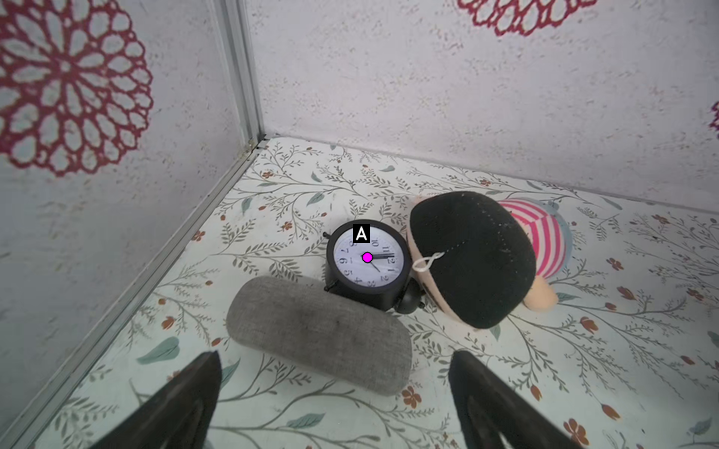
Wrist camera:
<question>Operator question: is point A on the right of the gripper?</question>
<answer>yes</answer>
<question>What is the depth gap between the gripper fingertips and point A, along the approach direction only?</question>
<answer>~14.8 centimetres</answer>
